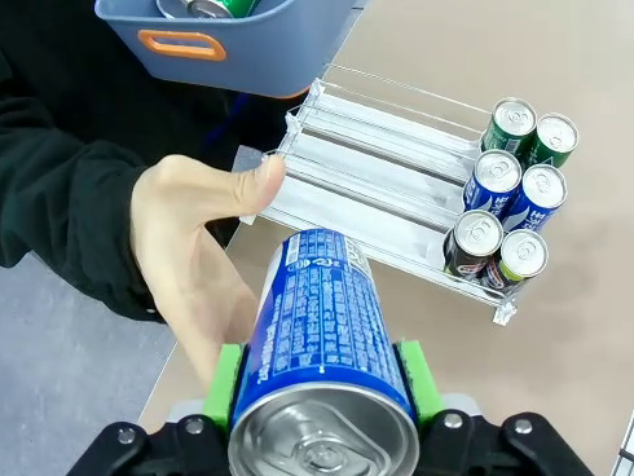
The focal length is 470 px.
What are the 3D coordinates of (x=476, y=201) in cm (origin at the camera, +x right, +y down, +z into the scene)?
(18.1, -4.1, 50.4)

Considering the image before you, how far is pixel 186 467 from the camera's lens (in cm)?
9.1

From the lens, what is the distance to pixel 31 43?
35.4cm

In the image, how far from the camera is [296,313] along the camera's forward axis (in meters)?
0.134

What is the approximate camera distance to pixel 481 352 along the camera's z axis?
542 mm

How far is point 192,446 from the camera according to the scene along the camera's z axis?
0.097 m

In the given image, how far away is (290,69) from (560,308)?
17.81 inches

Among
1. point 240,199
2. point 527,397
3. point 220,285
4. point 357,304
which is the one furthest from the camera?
point 527,397

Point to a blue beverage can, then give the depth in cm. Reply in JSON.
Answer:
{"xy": [320, 326], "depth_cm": 12.4}

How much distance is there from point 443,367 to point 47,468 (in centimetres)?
160.3

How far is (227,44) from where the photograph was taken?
32.1cm

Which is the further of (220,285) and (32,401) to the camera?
(32,401)

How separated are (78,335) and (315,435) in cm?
173.4

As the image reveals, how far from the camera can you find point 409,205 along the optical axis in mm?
611

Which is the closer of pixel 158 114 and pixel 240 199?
pixel 240 199

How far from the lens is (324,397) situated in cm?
10.3

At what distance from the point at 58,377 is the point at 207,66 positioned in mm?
1594

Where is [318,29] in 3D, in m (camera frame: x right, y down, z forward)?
(0.001, -0.162, 0.337)
